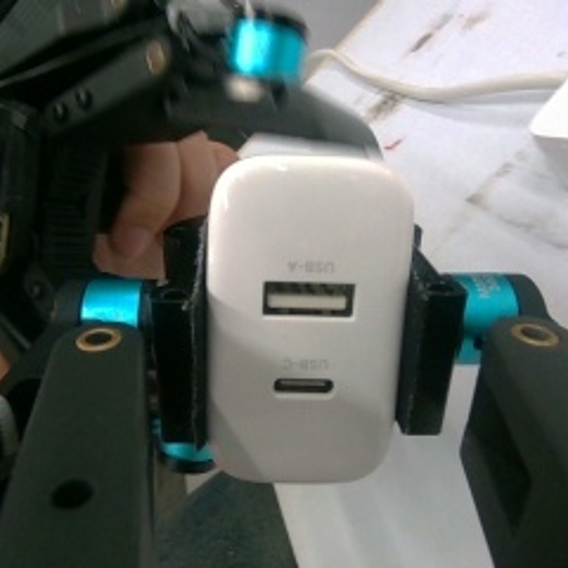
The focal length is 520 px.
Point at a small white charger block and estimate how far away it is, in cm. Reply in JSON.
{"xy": [311, 218], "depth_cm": 8.0}
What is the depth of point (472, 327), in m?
0.08
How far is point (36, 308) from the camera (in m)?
0.15
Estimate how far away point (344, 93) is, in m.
0.41
